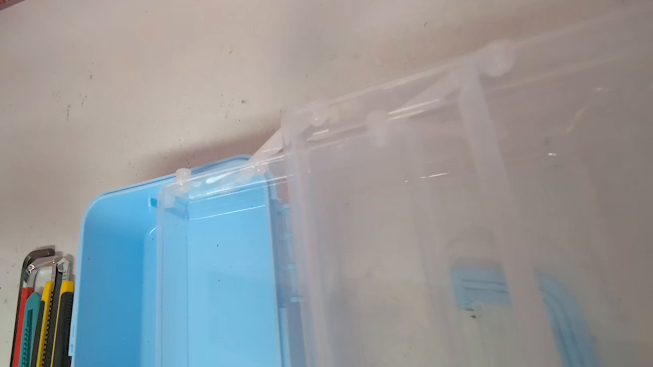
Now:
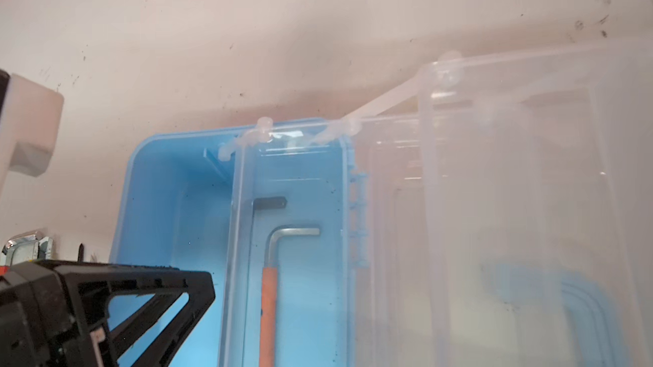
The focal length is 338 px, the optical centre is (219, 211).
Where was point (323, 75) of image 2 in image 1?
[328, 73]
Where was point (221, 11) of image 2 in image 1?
[219, 14]
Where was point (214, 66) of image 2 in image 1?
[214, 73]
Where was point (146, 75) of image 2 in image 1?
[149, 89]
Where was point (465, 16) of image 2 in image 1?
out of view
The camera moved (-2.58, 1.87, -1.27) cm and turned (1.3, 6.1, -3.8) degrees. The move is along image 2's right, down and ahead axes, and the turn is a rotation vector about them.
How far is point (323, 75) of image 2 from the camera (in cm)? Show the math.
Match in image 1: (328, 73)
Lens distortion: small, but non-square pixels can throw off triangulation
Depth ≈ 29.5 cm
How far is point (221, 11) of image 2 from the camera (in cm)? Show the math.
Match in image 1: (219, 14)
Lens distortion: small, but non-square pixels can throw off triangulation
Depth ≈ 36.0 cm
